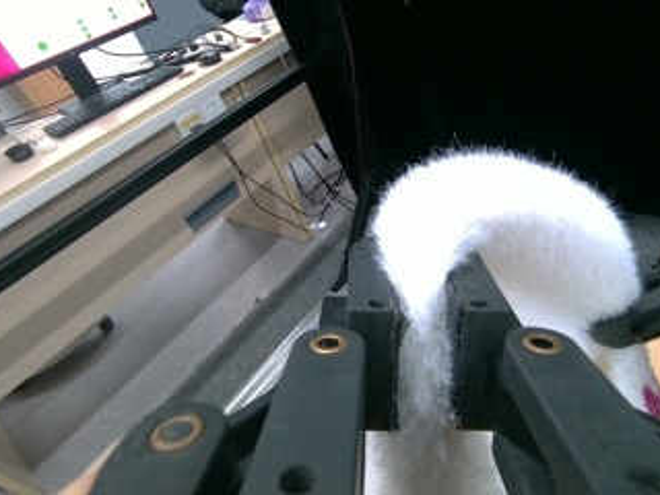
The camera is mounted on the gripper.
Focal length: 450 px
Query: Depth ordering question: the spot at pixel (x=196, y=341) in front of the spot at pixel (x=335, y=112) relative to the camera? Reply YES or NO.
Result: NO
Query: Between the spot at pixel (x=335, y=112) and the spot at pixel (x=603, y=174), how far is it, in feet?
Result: It comes to 2.7 ft.
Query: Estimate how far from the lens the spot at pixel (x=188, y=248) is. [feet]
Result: Around 6.7 ft.
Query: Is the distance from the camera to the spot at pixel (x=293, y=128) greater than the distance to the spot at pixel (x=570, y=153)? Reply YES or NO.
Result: YES
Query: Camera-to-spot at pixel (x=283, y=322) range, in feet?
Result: Approximately 4.9 ft.
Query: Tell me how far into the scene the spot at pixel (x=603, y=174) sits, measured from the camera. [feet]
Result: The camera is 4.1 ft from the spot at pixel (x=603, y=174).
